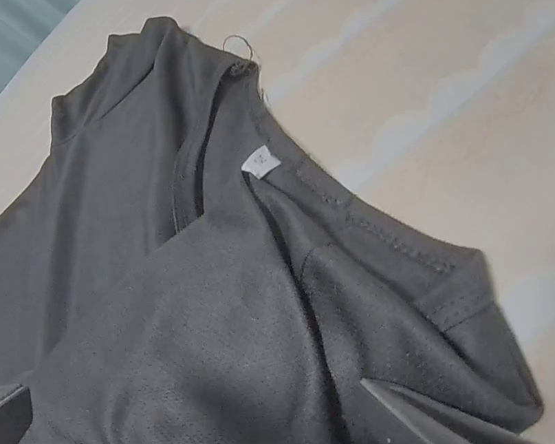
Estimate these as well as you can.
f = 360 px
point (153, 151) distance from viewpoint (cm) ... 21.0
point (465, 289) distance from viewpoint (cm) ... 9.8
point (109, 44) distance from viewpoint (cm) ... 36.3
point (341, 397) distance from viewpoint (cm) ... 10.0
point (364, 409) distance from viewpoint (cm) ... 9.1
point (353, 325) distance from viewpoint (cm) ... 10.9
